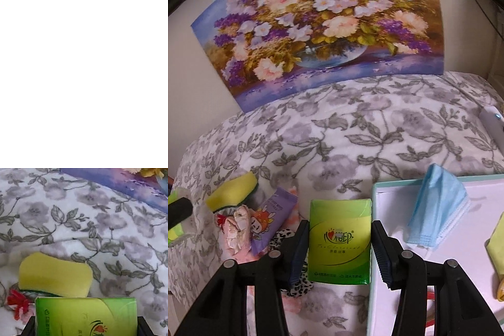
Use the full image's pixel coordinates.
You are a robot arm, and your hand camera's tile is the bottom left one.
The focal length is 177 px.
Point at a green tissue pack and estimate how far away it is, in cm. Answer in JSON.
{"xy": [86, 332], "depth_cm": 9.6}
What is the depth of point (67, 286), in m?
0.222
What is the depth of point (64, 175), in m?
0.387
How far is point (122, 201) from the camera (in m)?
0.380
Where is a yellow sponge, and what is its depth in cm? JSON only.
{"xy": [55, 278], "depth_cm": 21.8}
